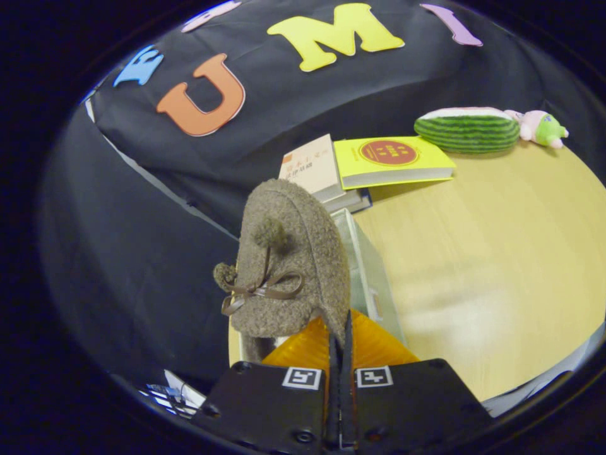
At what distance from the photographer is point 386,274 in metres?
0.35

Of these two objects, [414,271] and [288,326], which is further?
[414,271]

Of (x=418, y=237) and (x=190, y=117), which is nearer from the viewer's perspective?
(x=418, y=237)

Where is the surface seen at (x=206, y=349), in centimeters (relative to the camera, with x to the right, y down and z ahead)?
(-46.0, 59.6, 68.8)

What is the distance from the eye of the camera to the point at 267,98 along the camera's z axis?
534mm

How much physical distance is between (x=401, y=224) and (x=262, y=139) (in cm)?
54.8

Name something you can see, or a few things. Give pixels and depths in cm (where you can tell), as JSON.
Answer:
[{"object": "watermelon plush", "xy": [468, 129], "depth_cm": 29.8}, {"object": "yellow book", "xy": [392, 161], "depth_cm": 39.7}, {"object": "wooden tabletop", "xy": [497, 265], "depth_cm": 23.2}, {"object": "clear storage box", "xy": [370, 272]}, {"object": "brown fuzzy shoe", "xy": [291, 265]}]

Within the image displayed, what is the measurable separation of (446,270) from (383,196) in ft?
0.80

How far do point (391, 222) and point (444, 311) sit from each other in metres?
0.23

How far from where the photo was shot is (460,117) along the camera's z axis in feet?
0.96

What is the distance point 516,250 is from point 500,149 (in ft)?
0.94

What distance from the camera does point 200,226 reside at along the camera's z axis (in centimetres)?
83.7

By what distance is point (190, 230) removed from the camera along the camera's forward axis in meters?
0.80

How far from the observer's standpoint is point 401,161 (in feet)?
1.29

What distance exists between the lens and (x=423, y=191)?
39.8 centimetres

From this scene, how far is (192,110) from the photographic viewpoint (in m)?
0.55

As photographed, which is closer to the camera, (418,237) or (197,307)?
(418,237)

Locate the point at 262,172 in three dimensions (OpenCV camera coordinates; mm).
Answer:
(-156, -237, 748)
